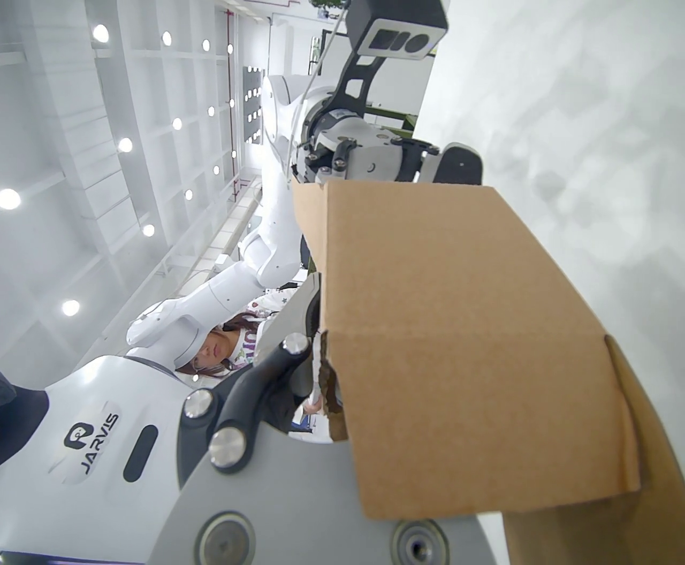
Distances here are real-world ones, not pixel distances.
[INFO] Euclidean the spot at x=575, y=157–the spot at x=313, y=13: 630.0 cm
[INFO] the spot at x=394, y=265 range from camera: 7.7 cm
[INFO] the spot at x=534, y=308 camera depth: 6.8 cm
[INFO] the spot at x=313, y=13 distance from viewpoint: 444.7 cm
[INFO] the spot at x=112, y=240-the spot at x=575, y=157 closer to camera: the spot at x=575, y=157
